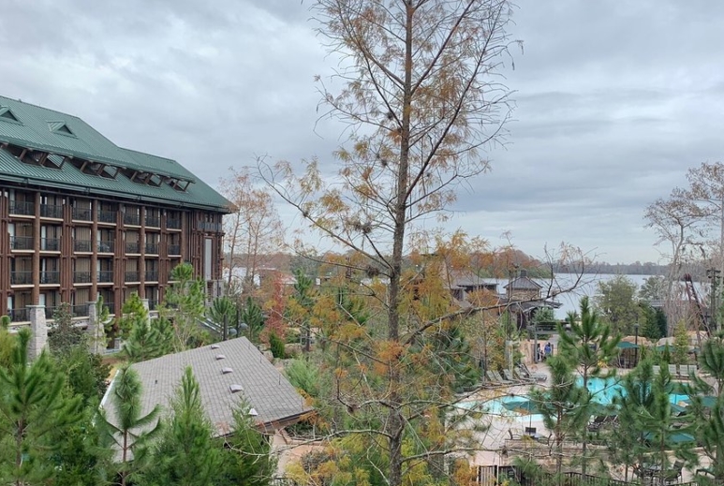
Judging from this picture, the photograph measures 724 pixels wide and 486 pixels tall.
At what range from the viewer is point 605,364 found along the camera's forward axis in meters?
17.7

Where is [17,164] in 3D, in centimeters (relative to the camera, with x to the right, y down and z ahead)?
(-1810, -411, 3718)

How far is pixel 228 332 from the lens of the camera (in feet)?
145

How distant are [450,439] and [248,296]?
142ft

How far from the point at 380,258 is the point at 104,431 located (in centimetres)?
659

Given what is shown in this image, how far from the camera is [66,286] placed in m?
40.4

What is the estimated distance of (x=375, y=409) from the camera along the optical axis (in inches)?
326

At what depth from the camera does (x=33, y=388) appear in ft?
34.0

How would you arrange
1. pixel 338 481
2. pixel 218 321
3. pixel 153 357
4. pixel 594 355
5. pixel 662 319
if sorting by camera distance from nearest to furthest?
pixel 338 481
pixel 594 355
pixel 153 357
pixel 218 321
pixel 662 319

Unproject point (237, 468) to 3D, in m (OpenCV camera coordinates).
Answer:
(-2.17, 3.94, 12.09)

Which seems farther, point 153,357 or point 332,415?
point 153,357

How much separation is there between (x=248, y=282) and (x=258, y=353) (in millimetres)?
29455

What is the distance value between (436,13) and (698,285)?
62.8 metres

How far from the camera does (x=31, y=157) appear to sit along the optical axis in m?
39.1

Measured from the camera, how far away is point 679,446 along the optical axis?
47.4ft

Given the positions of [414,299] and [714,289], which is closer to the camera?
[414,299]

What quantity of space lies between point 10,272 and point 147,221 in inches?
478

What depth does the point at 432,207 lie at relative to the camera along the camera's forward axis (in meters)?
7.18

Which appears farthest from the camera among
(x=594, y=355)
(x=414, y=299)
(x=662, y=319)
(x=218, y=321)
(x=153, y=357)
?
(x=662, y=319)

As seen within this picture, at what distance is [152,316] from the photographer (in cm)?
4641

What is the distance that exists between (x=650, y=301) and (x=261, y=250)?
108ft

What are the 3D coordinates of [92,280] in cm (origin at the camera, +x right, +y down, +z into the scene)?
(-1636, 229, 4258)

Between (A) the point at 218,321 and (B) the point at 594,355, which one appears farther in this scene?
(A) the point at 218,321
